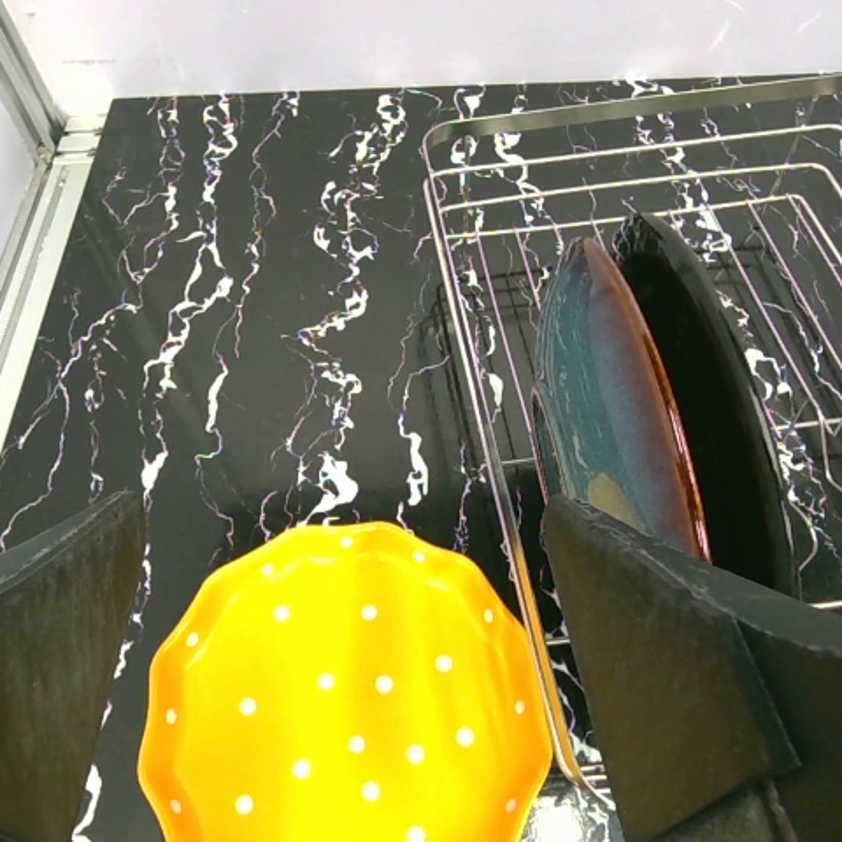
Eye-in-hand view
**Question:** In the image, going from the orange plate @ (346, 692) to the black plate @ (674, 290), is the direction up or down?
**Answer:** Up

**Question:** For the orange plate @ (346, 692), the stationary target, which direction must the black plate @ (674, 290) be moved horizontally in the image?
**Answer:** Left

**Question:** If the black plate @ (674, 290) stays put, does the orange plate @ (346, 692) need a nudge closer to the camera or farther from the camera to meet it?
**Answer:** Closer

